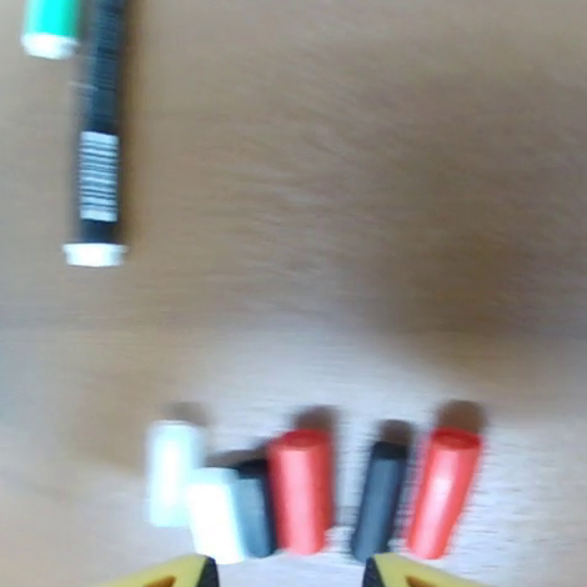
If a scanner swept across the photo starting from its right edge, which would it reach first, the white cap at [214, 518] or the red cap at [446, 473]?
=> The red cap
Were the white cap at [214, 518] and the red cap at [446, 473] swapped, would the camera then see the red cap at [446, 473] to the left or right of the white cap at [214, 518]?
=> Left
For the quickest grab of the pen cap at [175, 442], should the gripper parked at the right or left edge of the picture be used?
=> Left
